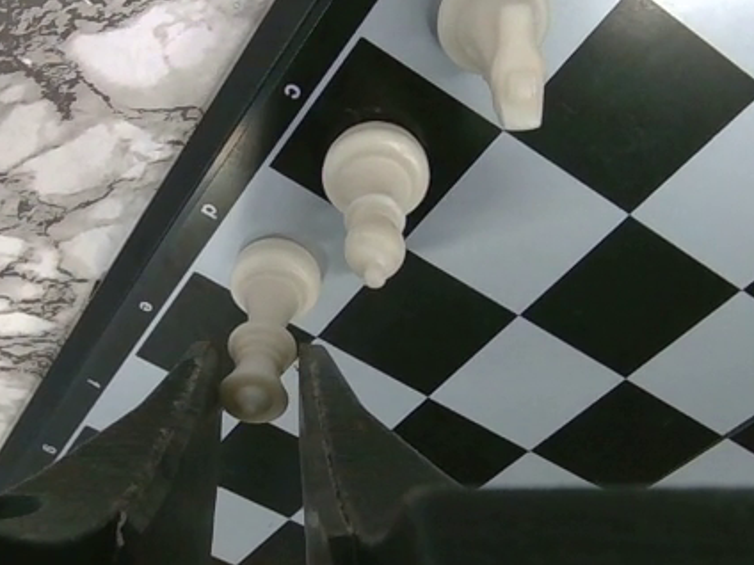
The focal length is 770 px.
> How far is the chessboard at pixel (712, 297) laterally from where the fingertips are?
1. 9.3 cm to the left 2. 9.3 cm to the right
2.
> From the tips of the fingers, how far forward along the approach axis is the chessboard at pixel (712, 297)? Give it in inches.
0.6 in
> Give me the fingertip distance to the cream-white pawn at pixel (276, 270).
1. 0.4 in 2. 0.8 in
2.
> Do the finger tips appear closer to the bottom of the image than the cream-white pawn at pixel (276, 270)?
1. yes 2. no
1.
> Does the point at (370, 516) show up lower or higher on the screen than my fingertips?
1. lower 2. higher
1.
